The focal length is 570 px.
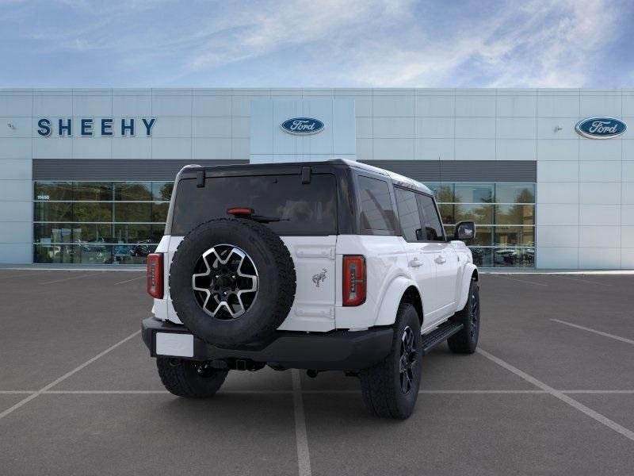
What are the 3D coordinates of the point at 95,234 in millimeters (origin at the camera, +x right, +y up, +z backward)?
(-11315, 182, -28953)

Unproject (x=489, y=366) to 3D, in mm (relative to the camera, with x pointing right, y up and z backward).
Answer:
(1916, -1432, -6301)

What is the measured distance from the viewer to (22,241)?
2898cm

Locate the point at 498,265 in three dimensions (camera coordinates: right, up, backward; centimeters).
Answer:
(903, -136, -2827)

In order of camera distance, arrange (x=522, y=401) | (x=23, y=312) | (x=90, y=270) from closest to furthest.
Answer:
(x=522, y=401) → (x=23, y=312) → (x=90, y=270)

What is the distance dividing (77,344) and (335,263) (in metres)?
5.06

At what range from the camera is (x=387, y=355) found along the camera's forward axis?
4.06 metres

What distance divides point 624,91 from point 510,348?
84.9 feet

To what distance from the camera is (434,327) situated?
5.66 metres

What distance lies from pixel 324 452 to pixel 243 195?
6.35 feet

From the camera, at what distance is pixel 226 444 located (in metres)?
3.87

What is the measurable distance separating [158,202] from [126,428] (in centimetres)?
2559

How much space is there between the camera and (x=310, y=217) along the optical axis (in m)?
4.08

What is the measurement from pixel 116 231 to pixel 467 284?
82.4 ft

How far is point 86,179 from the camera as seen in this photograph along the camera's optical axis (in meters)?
28.8

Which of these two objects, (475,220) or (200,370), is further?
(475,220)

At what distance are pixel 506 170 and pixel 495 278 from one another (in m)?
8.59

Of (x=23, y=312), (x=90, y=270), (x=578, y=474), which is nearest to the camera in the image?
(x=578, y=474)

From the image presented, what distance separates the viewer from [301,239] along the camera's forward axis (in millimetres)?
3990

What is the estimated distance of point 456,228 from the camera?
675 centimetres

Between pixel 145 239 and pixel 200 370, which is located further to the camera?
pixel 145 239

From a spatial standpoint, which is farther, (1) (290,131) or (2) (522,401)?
(1) (290,131)

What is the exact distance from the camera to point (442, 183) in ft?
92.2
